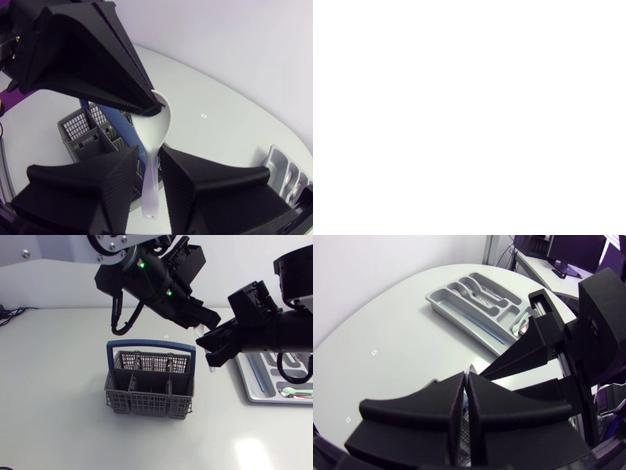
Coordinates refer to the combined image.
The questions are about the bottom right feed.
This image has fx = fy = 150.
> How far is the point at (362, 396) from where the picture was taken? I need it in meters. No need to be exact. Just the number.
0.33
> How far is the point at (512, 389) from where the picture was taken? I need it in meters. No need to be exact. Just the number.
0.39
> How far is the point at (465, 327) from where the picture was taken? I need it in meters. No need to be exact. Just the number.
0.43
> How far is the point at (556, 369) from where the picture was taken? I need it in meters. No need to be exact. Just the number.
0.44
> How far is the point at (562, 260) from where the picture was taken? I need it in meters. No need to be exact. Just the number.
0.82
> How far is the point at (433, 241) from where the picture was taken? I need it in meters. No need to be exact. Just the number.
0.61
